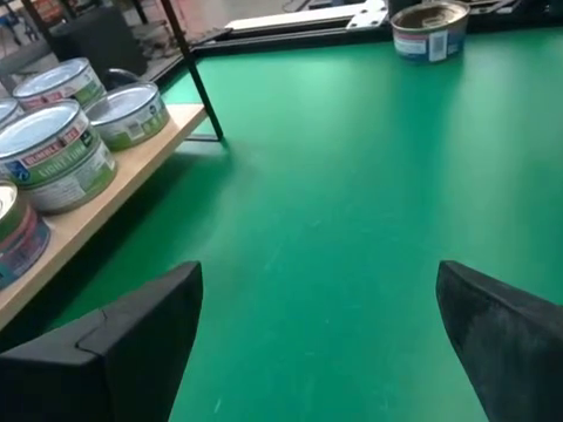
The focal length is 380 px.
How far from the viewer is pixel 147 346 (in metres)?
0.07

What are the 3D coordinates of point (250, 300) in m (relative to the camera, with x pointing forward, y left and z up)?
(0.265, 0.021, -0.062)

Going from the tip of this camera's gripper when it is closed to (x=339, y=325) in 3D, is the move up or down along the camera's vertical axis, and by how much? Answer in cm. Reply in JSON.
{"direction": "down", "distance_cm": 5.1}

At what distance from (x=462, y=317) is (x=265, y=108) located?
16.33 inches

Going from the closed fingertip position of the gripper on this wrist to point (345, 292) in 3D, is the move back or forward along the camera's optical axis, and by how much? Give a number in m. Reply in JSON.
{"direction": "forward", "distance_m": 0.139}

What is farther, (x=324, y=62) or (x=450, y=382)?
(x=324, y=62)

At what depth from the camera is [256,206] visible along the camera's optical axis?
337 millimetres

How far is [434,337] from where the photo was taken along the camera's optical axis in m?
0.21

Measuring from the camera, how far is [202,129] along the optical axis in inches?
18.46

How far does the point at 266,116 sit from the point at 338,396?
0.33m

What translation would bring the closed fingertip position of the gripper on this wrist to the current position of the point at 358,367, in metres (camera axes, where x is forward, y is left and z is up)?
(0.102, -0.031, -0.068)

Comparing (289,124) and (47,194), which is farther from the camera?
(289,124)

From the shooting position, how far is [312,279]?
10.38 inches

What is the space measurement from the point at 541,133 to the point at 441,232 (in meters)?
0.14

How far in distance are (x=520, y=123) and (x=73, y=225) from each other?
387 millimetres

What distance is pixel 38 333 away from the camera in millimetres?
295

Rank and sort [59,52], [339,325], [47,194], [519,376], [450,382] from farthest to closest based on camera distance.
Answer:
[59,52] → [47,194] → [339,325] → [450,382] → [519,376]

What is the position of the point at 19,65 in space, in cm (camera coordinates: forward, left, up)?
(302.9, 207.7, 115.8)

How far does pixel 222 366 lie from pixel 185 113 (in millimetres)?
280

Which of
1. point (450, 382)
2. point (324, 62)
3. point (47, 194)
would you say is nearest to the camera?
point (450, 382)

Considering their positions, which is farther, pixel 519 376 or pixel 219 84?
pixel 219 84

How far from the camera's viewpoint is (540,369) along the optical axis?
0.07 m

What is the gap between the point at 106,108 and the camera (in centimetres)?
39.8

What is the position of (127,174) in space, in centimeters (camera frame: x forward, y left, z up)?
(35.1, 14.1, 3.4)

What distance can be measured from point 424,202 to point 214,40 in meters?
0.56

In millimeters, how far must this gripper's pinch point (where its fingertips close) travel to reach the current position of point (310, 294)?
150

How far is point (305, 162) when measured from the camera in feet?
1.20
